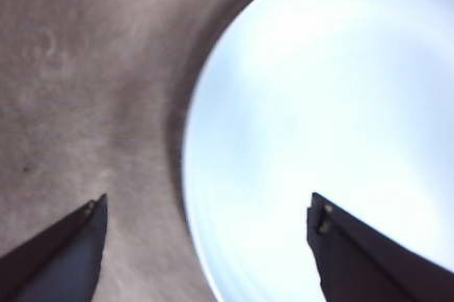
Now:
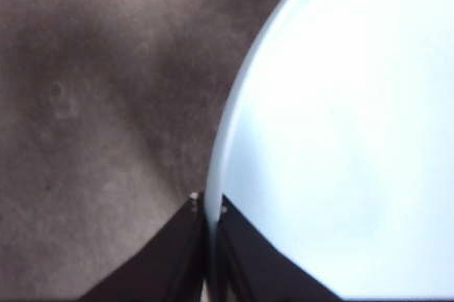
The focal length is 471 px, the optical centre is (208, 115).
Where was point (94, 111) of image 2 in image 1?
[92, 73]
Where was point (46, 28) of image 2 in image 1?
out of view
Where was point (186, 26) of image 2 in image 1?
out of view
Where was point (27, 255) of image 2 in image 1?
out of view
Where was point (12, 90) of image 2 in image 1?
out of view
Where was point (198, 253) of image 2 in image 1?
on the gripper
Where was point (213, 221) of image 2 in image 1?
on the gripper
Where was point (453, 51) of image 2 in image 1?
out of view
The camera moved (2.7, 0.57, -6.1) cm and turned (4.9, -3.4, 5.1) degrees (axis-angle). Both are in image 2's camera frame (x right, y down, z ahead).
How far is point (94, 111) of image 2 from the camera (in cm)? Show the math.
Match in image 1: (92, 73)
Lens distortion: small
Without the rotation = (92, 73) rotated by (-4.9, 3.4, -5.1) degrees = (120, 123)
Parallax in x = 120 - 94 = 26 px
Pixels from centre = 120 - 208 = -88 px
Depth = (focal length * move right - pixels from centre * move ahead) / parallax = (471 * 2.7 - (-88) * (-6.1)) / 26 = (1271.7 - 536.8) / 26 = 734.9 / 26 = 28.3 cm
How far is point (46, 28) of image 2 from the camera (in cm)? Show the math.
Match in image 1: out of view, so can't triangulate
Depth: about 28.2 cm
